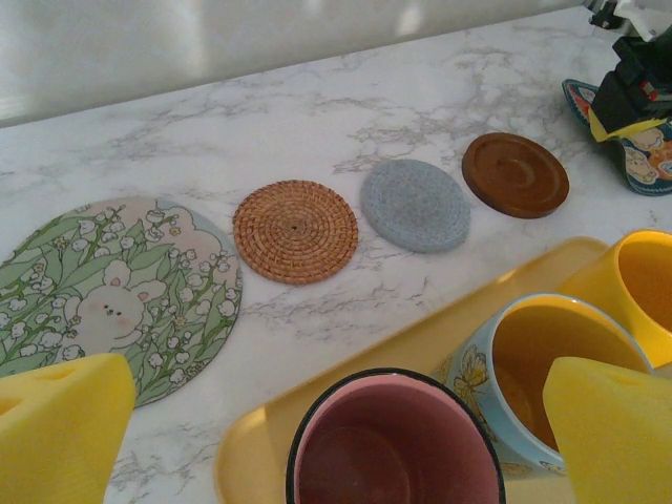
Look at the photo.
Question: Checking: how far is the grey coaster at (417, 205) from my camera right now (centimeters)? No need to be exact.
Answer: Roughly 38 cm from the viewpoint.

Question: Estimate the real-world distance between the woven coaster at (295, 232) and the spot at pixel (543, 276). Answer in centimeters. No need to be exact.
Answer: Close to 22 cm.

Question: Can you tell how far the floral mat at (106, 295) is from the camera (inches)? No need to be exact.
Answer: 12 in or so.

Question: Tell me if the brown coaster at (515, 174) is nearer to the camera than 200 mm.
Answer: No

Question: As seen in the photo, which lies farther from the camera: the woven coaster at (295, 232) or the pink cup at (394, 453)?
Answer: That would be the woven coaster.

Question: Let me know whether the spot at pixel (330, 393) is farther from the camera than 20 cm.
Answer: No

